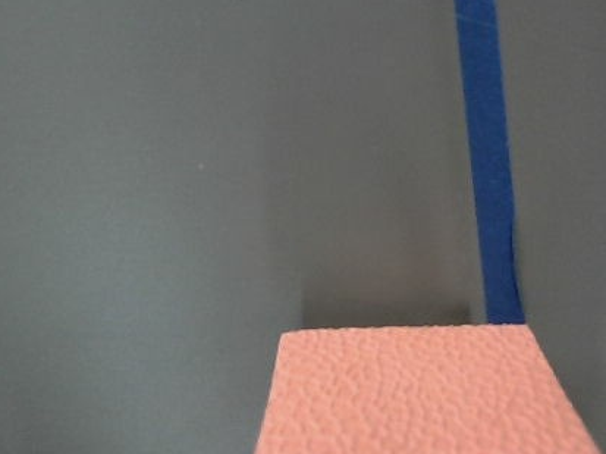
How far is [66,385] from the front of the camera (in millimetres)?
185

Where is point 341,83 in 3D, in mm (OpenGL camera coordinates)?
(9, 35, -166)

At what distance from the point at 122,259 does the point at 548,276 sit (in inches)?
4.28

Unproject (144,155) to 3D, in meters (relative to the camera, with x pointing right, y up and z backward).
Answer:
(-0.039, 0.018, -0.174)

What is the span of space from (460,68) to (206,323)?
3.58 inches

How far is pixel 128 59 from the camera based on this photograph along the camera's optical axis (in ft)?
0.56

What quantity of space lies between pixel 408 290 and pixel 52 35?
108 millimetres

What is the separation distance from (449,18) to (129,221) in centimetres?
9.4

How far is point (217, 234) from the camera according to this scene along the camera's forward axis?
175 millimetres

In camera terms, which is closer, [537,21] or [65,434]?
[537,21]

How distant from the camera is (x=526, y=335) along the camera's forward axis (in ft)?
0.49

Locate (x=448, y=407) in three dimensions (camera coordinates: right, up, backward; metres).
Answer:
(0.027, -0.033, -0.124)

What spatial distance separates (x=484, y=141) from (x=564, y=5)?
1.46 inches

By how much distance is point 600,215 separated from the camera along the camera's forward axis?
16.5 cm

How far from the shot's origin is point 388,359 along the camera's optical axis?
0.14 m

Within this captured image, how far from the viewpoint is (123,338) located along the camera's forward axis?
18.2cm

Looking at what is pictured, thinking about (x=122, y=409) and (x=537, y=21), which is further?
(x=122, y=409)

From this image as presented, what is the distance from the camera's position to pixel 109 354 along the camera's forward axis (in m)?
0.18

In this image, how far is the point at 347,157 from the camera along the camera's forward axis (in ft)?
0.56

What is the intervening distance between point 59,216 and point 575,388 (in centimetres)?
14.0
